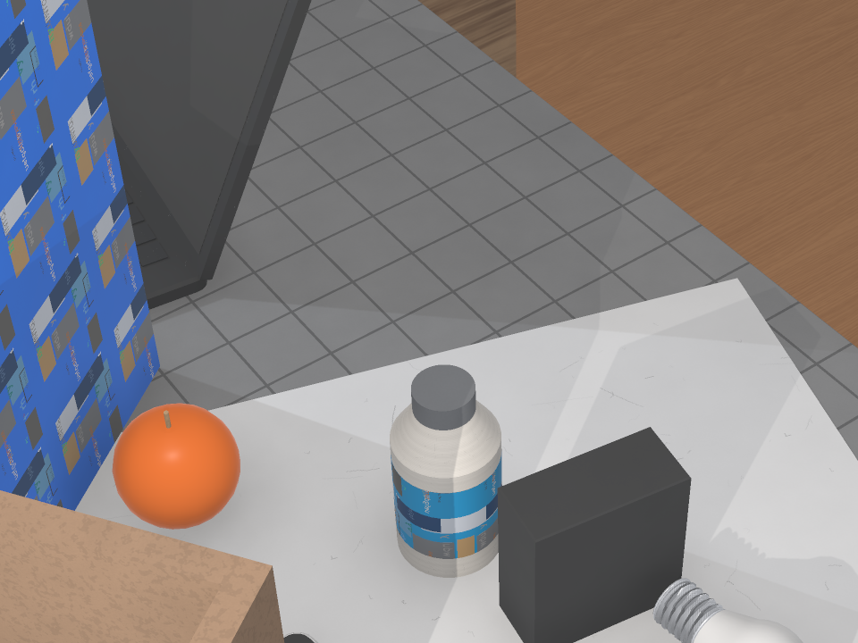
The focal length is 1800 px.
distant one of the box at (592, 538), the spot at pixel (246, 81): spot at pixel (246, 81)
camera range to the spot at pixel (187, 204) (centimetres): 104.9
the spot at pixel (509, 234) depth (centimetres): 107.3
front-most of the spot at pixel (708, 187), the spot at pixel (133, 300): spot at pixel (133, 300)
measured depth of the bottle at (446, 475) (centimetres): 83.7
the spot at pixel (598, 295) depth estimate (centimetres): 103.2
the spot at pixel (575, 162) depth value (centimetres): 111.8
